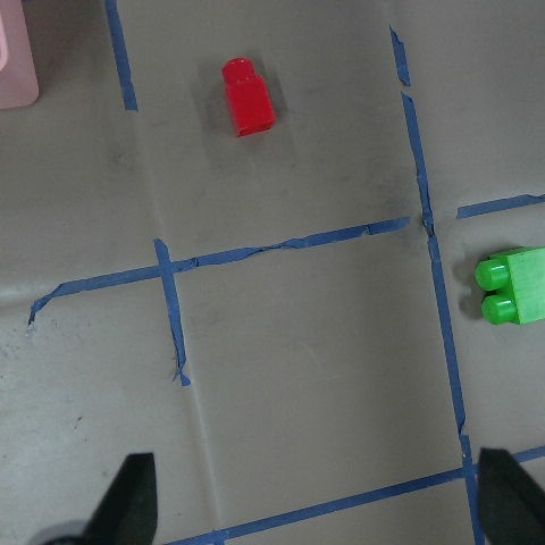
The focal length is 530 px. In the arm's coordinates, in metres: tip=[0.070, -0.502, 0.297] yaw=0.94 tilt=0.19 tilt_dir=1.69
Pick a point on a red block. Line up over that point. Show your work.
Red block: at (249, 97)
Where the gripper would land: (242, 344)
Offset right in the image ~ 0.007 m
Offset up in the image ~ 0.202 m
Image right, in the arm's axes = (cos(yaw), sin(yaw)) = (cos(0.94), sin(0.94)) = (0.590, 0.808)
Image up, in the arm's axes = (-sin(yaw), cos(yaw)) = (-0.808, 0.590)
Move = offset right * image right + offset up * image up = 0.007 * (0.590, 0.808) + 0.202 * (-0.808, 0.590) = (-0.159, 0.125) m
Target = tip + move = (0.070, -0.502) + (-0.159, 0.125) = (-0.089, -0.377) m
Length of the move = sqrt((-0.159)**2 + 0.125**2) = 0.202 m
Lined up before the move (within 0.02 m)? 0.202 >= 0.02, so no
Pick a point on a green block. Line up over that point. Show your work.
Green block: at (519, 290)
Where the gripper would land: (242, 344)
Offset right in the image ~ 0.239 m
Offset up in the image ~ 0.042 m
Image right, in the arm's axes = (cos(yaw), sin(yaw)) = (cos(0.94), sin(0.94)) = (0.590, 0.808)
Image up, in the arm's axes = (-sin(yaw), cos(yaw)) = (-0.808, 0.590)
Move = offset right * image right + offset up * image up = 0.239 * (0.590, 0.808) + 0.042 * (-0.808, 0.590) = (0.107, 0.218) m
Target = tip + move = (0.070, -0.502) + (0.107, 0.218) = (0.177, -0.284) m
Length of the move = sqrt(0.107**2 + 0.218**2) = 0.243 m
Lined up before the move (within 0.02 m)? 0.243 >= 0.02, so no
